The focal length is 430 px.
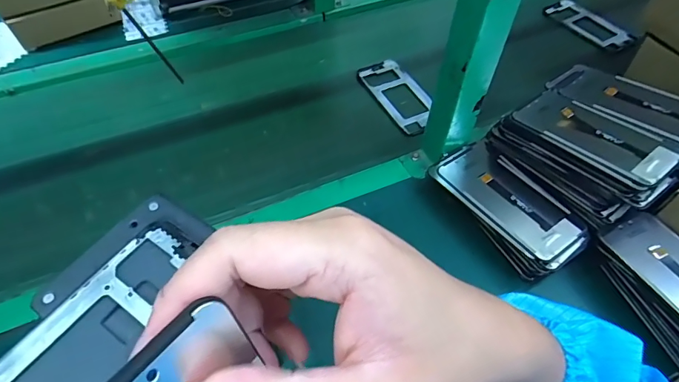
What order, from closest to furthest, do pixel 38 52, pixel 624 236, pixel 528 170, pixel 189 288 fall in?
pixel 189 288 < pixel 624 236 < pixel 528 170 < pixel 38 52

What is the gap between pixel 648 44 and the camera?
0.601 metres

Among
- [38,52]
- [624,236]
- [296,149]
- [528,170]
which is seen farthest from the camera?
[38,52]

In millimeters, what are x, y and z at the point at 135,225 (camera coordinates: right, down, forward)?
(-142, 23, 296)

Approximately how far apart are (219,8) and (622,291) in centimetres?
75.0

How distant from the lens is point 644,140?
0.446 metres

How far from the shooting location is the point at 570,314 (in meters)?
0.280

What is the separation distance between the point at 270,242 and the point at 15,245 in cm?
49.9

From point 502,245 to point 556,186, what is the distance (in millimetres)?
96

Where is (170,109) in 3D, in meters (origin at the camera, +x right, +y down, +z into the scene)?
(-0.261, -0.126, 0.654)

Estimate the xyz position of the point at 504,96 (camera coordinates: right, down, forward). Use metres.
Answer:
(0.395, -0.227, 1.026)

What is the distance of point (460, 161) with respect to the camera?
0.518 meters

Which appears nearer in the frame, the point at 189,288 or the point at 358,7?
the point at 189,288

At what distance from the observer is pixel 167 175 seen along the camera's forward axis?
0.558 metres

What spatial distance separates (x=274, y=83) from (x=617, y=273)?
52.5 centimetres

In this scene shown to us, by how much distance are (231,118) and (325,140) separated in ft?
0.470

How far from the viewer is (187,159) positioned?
57.5 centimetres

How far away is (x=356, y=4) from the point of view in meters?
0.790

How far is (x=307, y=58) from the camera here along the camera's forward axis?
0.721m

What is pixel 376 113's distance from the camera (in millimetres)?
640

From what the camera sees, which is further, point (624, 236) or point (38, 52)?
point (38, 52)

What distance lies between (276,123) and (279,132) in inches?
0.63

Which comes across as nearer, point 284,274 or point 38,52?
point 284,274
